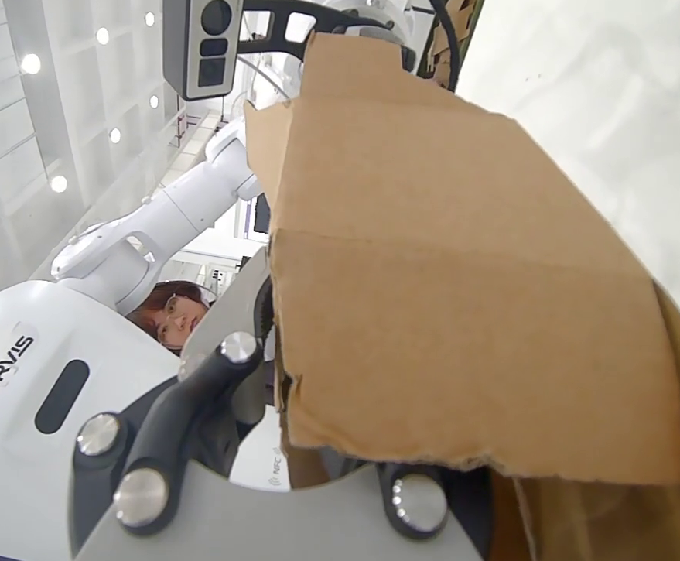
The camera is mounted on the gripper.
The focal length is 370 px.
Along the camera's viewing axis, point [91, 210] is 486.2 cm out.
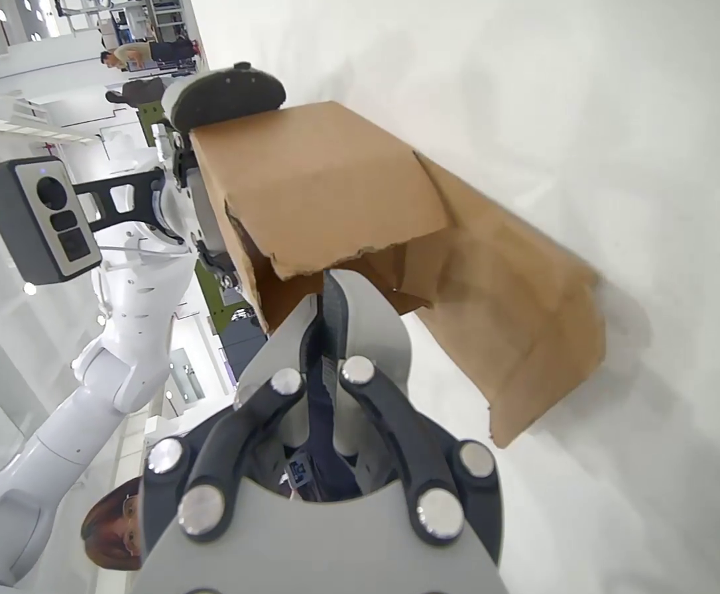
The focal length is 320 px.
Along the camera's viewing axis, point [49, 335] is 430.7 cm out.
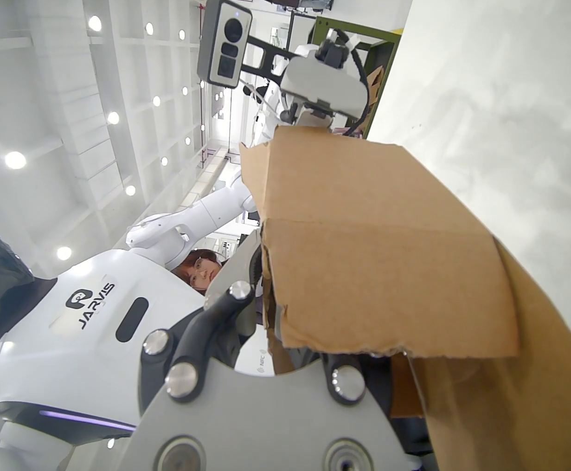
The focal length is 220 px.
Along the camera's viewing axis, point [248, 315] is 8.3 cm out.
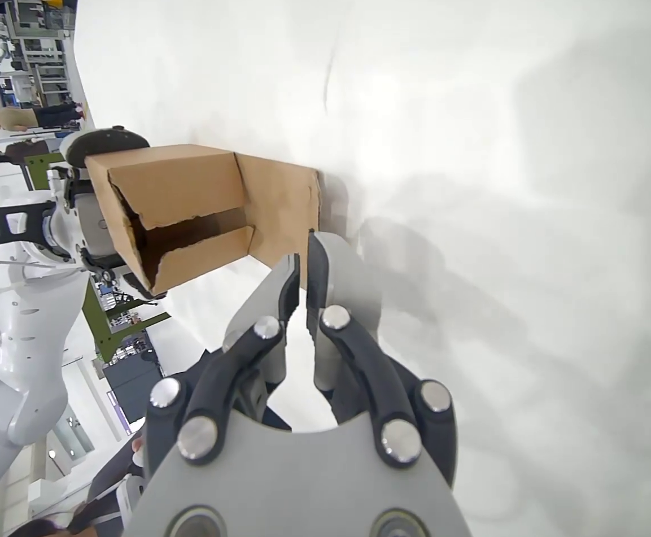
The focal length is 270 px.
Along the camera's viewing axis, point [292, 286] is 10.6 cm out.
